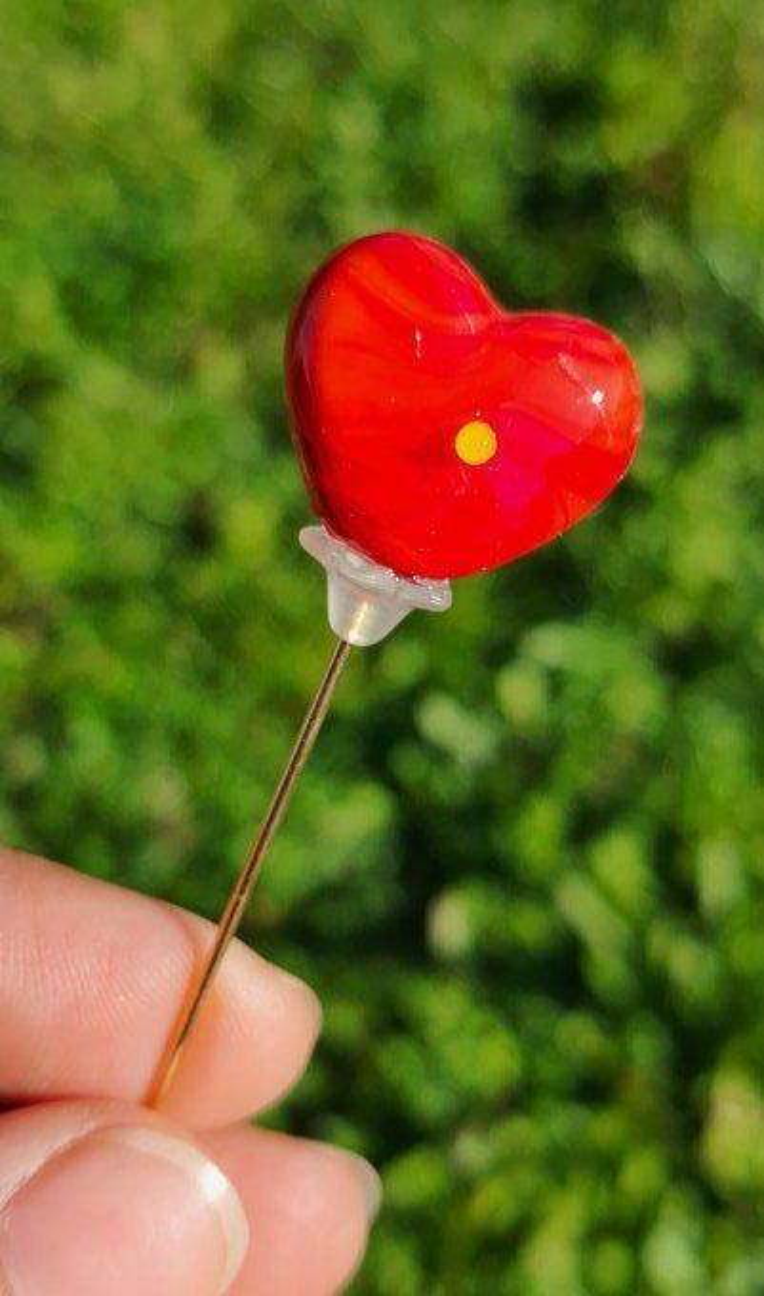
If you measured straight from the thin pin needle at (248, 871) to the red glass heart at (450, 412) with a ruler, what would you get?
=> 1.2 inches
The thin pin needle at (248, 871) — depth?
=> 5.4 inches
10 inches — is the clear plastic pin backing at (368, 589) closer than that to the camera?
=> Yep
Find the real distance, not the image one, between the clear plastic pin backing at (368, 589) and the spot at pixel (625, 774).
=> 2.6 inches
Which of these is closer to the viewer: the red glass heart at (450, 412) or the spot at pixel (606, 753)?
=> The red glass heart at (450, 412)
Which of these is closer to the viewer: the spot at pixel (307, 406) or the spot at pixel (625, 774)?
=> The spot at pixel (307, 406)
